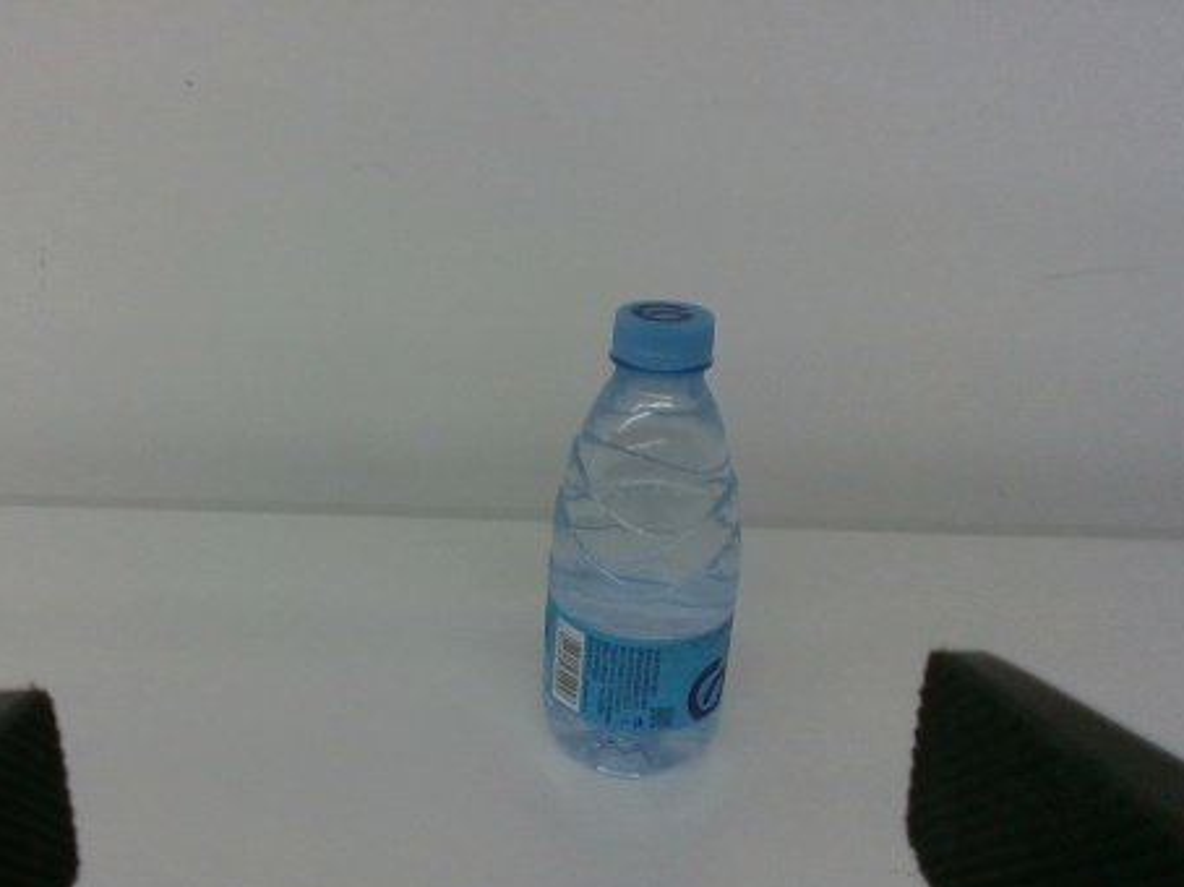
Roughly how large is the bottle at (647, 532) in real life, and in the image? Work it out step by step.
Real size ≈ 16.1 cm
Opposite edges: (626, 776), (667, 303)
Size in pixels = √((667 − 626)² + (776 − 303)²) = 475 px
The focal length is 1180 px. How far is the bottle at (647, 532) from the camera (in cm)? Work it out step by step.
Distance from the camera = focal length × real size / size in pixels = 1180 × 16.1 / 475 = 40.0 cm
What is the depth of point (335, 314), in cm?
62.8
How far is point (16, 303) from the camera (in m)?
0.63
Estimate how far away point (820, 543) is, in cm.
59.6
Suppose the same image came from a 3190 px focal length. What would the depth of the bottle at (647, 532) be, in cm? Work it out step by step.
Distance from the camera = focal length × real size / size in pixels = 3190 × 16.1 / 475 = 108.1 cm
